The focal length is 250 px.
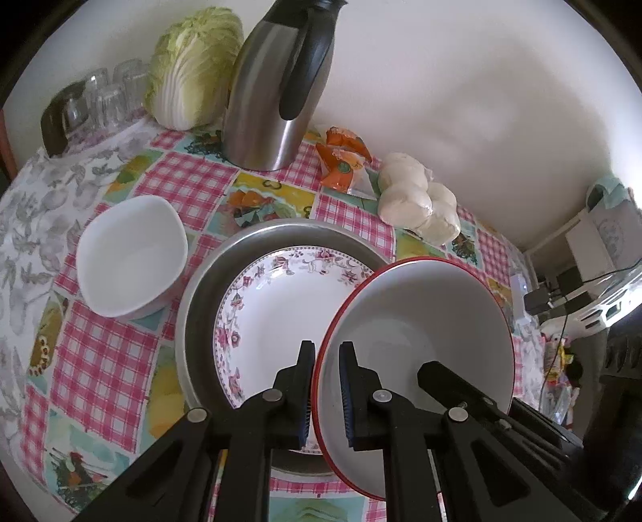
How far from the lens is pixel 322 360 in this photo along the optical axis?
0.088m

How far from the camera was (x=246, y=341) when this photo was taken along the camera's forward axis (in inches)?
7.50

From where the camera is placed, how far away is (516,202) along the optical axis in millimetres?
491

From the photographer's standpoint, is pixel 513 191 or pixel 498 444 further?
pixel 513 191

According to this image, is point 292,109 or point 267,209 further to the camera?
point 267,209

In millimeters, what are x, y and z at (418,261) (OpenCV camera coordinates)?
(44, -10, 111)

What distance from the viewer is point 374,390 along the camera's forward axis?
0.263 feet

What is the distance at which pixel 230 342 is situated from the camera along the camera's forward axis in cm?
17.7

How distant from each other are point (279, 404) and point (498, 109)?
22.81 inches

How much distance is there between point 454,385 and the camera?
11.6 cm

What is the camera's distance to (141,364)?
17.6 centimetres

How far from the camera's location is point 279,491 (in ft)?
0.557

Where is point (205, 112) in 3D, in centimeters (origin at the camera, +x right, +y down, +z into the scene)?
(-18.1, -25.7, 27.5)

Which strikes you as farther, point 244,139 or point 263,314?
point 244,139

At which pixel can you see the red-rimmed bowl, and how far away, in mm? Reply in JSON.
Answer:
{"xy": [417, 341], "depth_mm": 151}

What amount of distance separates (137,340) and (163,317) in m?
0.037

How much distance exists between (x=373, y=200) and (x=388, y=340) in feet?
0.953

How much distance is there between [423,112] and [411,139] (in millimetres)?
71
